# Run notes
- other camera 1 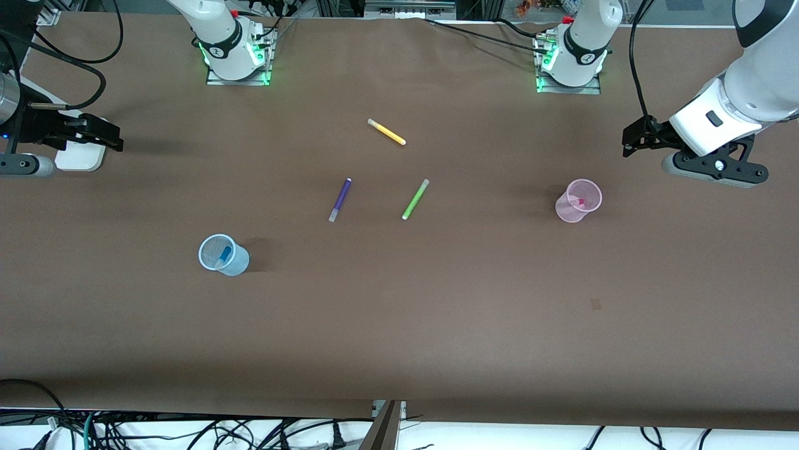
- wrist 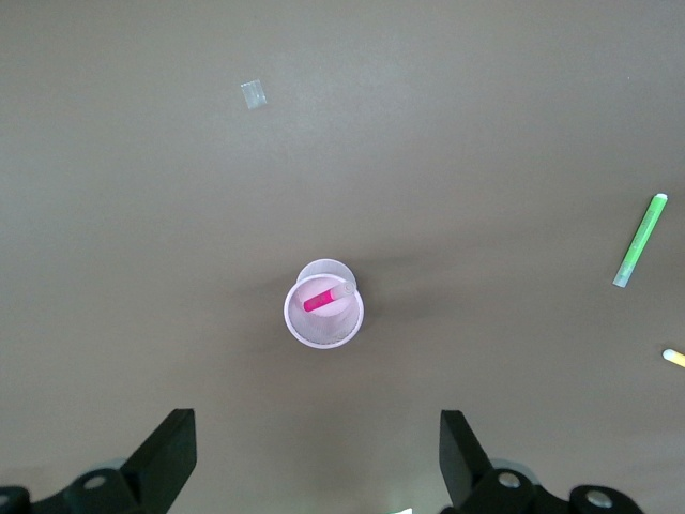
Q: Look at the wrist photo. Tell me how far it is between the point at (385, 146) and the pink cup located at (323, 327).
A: About 244mm, straight-line.
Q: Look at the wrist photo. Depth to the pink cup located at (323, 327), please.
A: About 535mm.
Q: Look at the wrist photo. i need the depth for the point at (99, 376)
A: Somewhere near 591mm.
